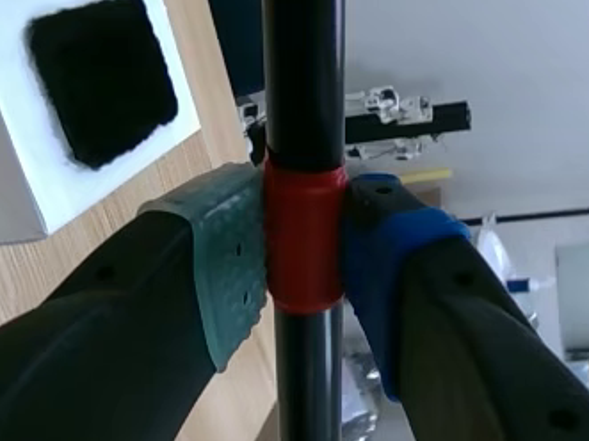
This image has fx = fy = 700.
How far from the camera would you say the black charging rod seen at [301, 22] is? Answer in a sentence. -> That's 0.099 m.
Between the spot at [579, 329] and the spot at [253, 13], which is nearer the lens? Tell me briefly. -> The spot at [253, 13], I think.
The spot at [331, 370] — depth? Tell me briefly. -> Depth: 0.133 m.
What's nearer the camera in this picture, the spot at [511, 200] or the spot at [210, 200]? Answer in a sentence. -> The spot at [210, 200] is nearer the lens.
